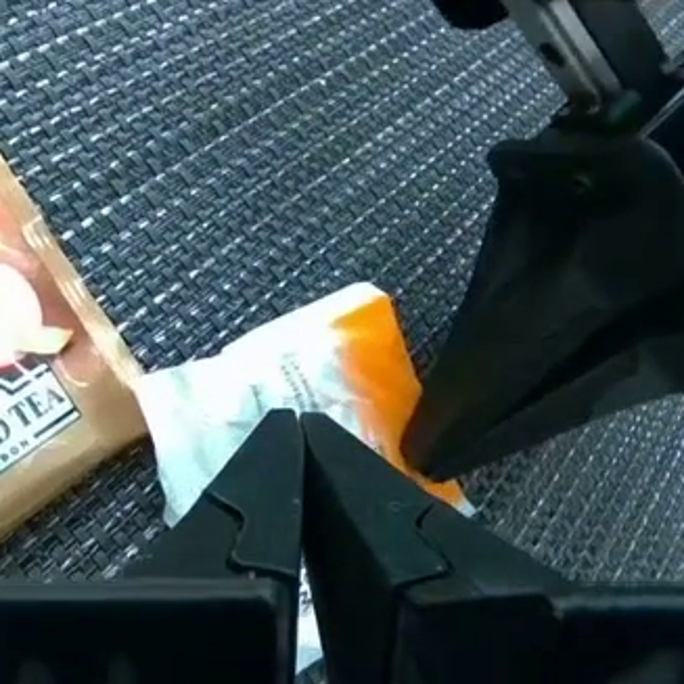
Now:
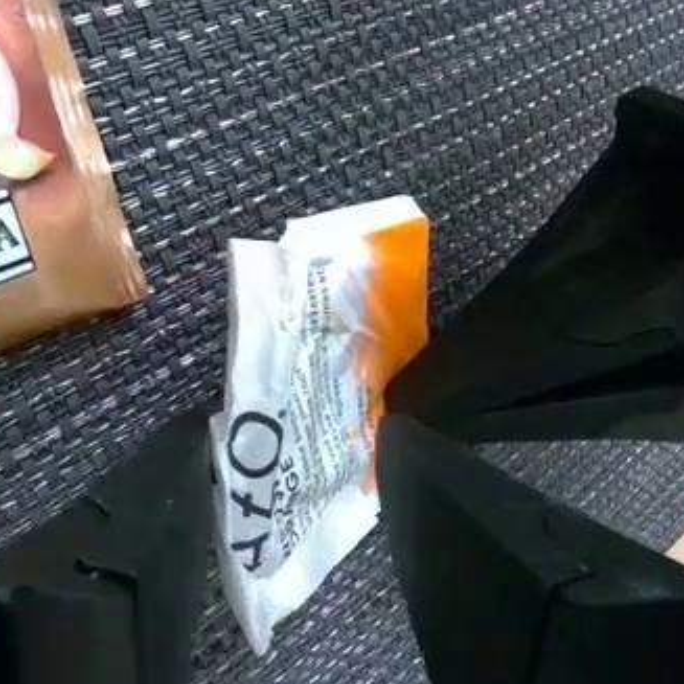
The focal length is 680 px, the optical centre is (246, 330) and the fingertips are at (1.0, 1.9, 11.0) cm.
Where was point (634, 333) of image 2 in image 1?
[570, 319]
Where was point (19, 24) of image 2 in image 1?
[26, 250]
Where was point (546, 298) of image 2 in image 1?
[497, 318]
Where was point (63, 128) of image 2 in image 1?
[75, 311]
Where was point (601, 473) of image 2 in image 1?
[655, 474]
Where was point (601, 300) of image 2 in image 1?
[535, 299]
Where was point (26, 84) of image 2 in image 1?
[40, 288]
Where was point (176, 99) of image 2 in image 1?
[151, 267]
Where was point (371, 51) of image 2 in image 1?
[287, 189]
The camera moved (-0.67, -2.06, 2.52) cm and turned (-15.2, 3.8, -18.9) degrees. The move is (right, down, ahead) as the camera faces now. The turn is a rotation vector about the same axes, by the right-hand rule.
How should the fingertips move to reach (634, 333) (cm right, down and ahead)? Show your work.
In image 1: (570, 319)
Lens distortion: small
With the camera's turn undone = (570, 319) rotated by (15.2, -3.8, 18.9) degrees = (538, 239)
Parallax in x = 538 − 634 = -96 px
Pixels from centre = 538 − 246 = 292 px
Depth = (focal length × move right − pixels from centre × move ahead) / parallax = (680 × (-0.67) − 292 × 2.52) / (-96) = (-455.6 − 735.84) / (-96) = -1191.44 / (-96) = 12.4 cm
Right of the camera = (x − centre x) × depth / focal length = (634 − 246) × 12.4 / 680 = 7.1 cm
Down from the camera = (y − centre y) × depth / focal length = (333 − 330) × 12.4 / 680 = 0.1 cm
Offset = (right, down, depth) − fingertips = (7.1, 0.1, 12.4) − (1.0, 1.9, 11.0) = (6.1, -1.8, 1.4) cm
Would closing now pinch that exact spot? no
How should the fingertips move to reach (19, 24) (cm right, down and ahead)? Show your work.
In image 1: (26, 250)
Lens distortion: small
With the camera's turn undone = (26, 250) rotated by (15.2, -3.8, 18.9) degrees = (28, -30)
Parallax in y = -30 − 24 = -54 px
Pixels from centre = -30 − 330 = -360 px
Depth = (focal length × move down − pixels from centre × move ahead) / parallax = (680 × (-2.06) − (-360) × 2.52) / (-54) = (-1400.8 − (-907.2)) / (-54) = -493.6 / (-54) = 9.1 cm
Right of the camera = (x − centre x) × depth / focal length = (19 − 246) × 9.1 / 680 = -3.0 cm
Down from the camera = (y − centre y) × depth / focal length = (24 − 330) × 9.1 / 680 = -4.1 cm
Offset = (right, down, depth) − fingertips = (-3.0, -4.1, 9.1) − (1.0, 1.9, 11.0) = (-4.0, -6.0, -1.9) cm
Would closing now pinch that exact spot? no
